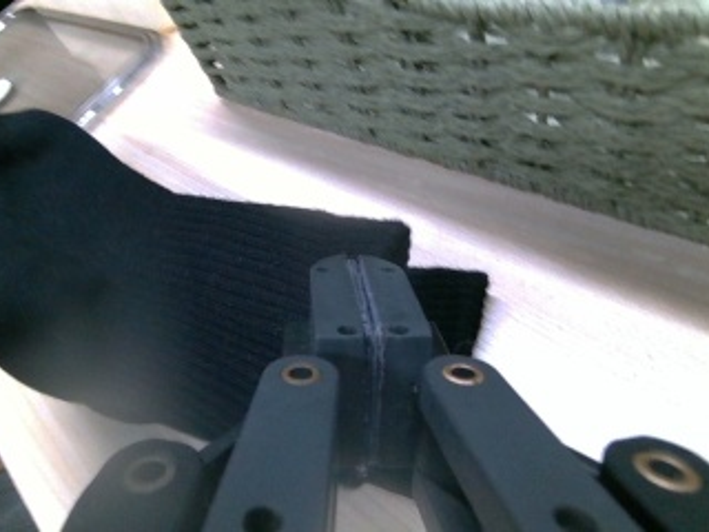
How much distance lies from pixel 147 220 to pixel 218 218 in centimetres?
3.7

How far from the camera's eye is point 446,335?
154 mm

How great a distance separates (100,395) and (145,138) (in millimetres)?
169

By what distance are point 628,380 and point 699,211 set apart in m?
0.052

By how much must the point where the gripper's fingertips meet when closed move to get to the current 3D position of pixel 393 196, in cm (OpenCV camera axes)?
(1.7, -3.5, 8.8)

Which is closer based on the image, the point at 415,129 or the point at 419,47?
the point at 419,47

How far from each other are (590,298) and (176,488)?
0.141m

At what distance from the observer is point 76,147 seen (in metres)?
0.221

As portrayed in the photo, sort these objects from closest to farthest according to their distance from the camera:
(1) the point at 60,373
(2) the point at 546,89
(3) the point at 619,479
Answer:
1. (3) the point at 619,479
2. (2) the point at 546,89
3. (1) the point at 60,373

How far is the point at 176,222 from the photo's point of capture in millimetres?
192

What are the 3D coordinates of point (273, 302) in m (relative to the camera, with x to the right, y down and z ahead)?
(-0.028, 0.012, 0.161)

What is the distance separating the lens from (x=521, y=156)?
0.557 feet

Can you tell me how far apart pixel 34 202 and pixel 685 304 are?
10.02 inches

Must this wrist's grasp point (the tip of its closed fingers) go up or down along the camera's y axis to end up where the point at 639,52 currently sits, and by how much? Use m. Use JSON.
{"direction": "up", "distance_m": 0.057}

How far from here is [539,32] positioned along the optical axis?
0.131m

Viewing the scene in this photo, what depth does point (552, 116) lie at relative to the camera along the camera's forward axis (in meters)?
0.149

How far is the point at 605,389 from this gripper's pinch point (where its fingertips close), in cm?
8.3

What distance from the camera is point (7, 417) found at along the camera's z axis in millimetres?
197

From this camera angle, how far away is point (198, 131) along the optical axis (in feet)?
0.870

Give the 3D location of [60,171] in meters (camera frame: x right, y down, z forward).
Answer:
(-0.140, -0.045, 0.216)

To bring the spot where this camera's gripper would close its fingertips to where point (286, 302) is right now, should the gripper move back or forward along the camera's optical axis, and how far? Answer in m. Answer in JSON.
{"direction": "forward", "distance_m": 0.046}

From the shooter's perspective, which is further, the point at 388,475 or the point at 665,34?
the point at 665,34

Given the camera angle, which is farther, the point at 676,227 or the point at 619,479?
the point at 676,227

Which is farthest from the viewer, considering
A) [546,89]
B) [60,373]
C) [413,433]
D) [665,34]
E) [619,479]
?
[60,373]

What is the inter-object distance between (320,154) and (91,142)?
11.2 centimetres

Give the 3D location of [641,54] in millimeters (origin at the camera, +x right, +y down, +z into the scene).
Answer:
(68, -51, 121)

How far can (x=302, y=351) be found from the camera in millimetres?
84
